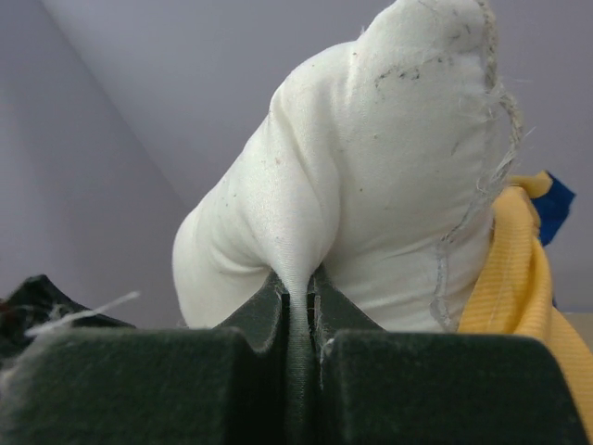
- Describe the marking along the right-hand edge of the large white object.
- A rough, frayed seam
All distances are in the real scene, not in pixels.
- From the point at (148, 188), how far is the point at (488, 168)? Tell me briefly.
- Approximately 0.821 meters.
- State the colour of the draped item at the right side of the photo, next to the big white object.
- The draped item at the right is yellow.
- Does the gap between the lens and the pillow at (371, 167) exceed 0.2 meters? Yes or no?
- No
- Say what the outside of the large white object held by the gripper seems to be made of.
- It seems to be made of soft fabric.
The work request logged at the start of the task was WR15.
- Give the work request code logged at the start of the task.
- WR15
